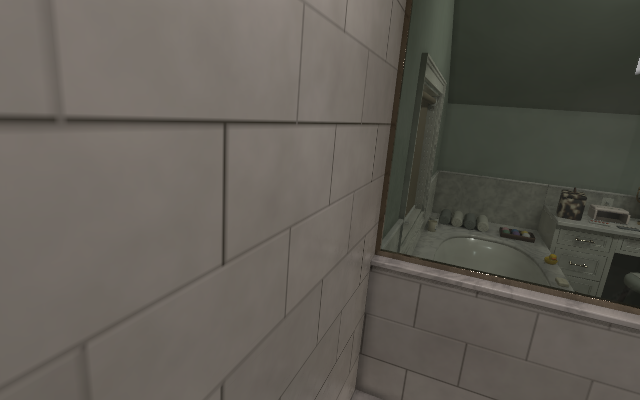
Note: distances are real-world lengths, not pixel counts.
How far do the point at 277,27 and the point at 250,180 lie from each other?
0.175 meters

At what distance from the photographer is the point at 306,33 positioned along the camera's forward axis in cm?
45.8

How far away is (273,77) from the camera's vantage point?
1.321 ft

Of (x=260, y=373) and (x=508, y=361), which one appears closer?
(x=260, y=373)

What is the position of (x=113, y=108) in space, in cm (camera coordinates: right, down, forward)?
(-13.7, -6.1, 23.1)

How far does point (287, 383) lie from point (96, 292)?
455 mm

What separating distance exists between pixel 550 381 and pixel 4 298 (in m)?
1.182

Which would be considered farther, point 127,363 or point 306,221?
point 306,221

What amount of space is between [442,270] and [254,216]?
0.791 meters

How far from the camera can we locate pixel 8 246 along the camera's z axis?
0.189 m

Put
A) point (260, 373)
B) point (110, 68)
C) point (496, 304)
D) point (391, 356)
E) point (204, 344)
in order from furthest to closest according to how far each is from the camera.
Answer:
point (391, 356) > point (496, 304) > point (260, 373) > point (204, 344) > point (110, 68)

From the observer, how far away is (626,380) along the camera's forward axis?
873mm

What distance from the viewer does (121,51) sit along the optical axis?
229 millimetres

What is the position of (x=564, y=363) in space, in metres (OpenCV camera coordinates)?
(0.647, 0.433, 0.922)

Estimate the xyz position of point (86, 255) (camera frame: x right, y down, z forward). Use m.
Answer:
(-0.155, 0.037, 0.231)

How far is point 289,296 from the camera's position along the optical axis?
55.0 cm

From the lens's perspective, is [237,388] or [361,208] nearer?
[237,388]

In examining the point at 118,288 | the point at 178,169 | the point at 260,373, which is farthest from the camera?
the point at 260,373

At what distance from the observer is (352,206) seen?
794mm

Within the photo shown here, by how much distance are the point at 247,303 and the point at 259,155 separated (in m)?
0.184

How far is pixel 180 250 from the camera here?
31.1 centimetres

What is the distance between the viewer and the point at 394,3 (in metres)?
0.835

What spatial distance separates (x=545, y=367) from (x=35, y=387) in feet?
3.684
